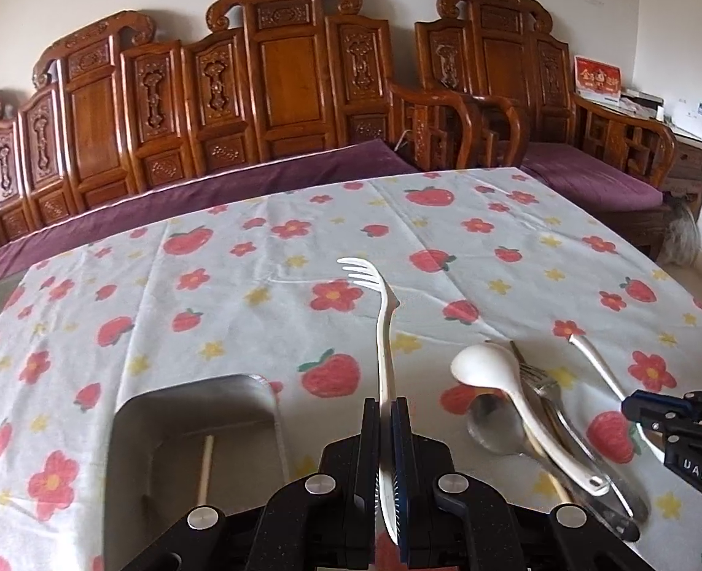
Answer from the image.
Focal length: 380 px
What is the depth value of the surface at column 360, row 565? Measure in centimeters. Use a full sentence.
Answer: The z-distance from the camera to the surface at column 360, row 565 is 5.9 cm.
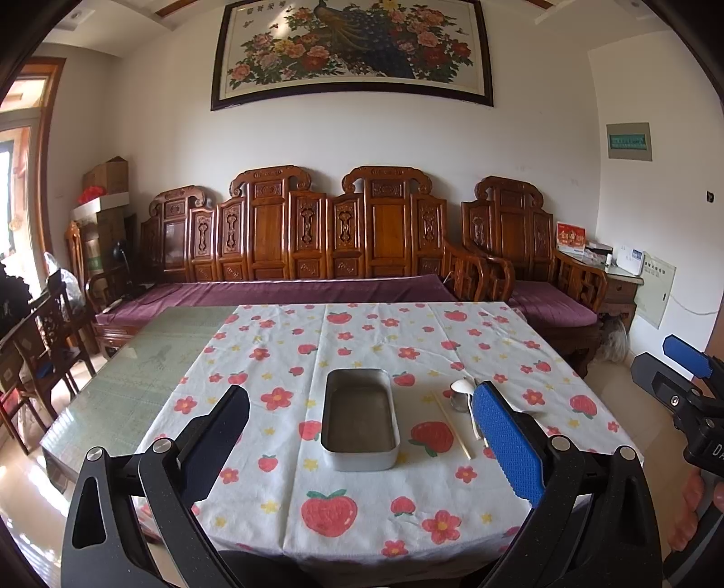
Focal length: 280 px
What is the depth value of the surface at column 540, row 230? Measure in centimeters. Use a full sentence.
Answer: The z-distance from the camera to the surface at column 540, row 230 is 152.4 cm.
